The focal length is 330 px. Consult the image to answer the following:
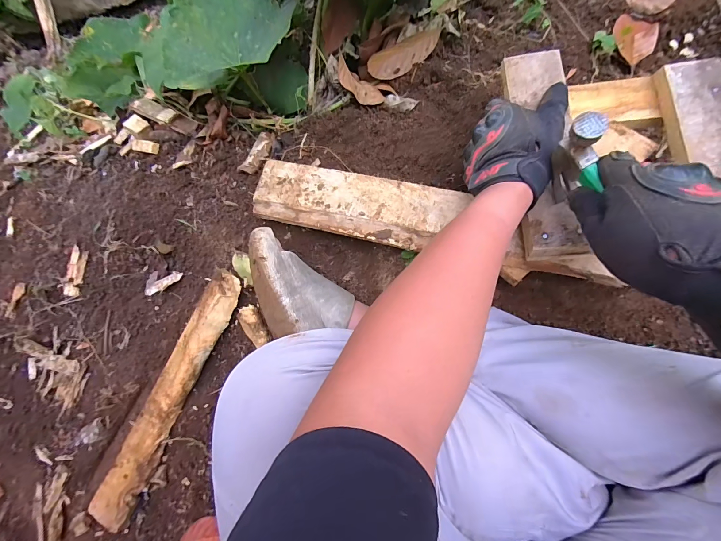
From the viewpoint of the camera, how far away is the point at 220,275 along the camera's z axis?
0.47 m

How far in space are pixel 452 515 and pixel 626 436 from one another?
170 millimetres

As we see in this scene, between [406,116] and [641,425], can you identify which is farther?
[406,116]

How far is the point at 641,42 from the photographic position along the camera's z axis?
593mm

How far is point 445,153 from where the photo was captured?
47.8cm

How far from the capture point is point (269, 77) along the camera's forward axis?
549 millimetres

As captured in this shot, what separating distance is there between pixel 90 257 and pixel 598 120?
779 mm

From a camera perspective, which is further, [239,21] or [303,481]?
[239,21]

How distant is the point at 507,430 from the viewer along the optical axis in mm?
303

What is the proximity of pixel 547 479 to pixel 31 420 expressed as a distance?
80.5cm

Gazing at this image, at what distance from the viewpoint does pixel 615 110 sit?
41.6 centimetres

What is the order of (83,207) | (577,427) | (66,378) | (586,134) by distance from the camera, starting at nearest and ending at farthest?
(586,134), (577,427), (66,378), (83,207)

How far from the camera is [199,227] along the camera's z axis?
0.54 meters

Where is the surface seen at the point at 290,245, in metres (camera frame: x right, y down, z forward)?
(-0.107, -0.038, 0.497)

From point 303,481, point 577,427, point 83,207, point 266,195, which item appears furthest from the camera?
point 83,207

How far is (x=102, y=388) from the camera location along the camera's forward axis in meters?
0.54

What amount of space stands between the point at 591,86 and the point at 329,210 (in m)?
0.39

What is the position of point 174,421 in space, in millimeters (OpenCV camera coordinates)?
(-291, 235, 507)

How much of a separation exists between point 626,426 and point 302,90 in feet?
1.87

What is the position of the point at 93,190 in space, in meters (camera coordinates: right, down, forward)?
(-0.573, -0.171, 0.697)

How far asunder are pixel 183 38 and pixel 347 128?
0.29m

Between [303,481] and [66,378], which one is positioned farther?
[66,378]

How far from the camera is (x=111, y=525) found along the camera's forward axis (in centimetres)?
51.7
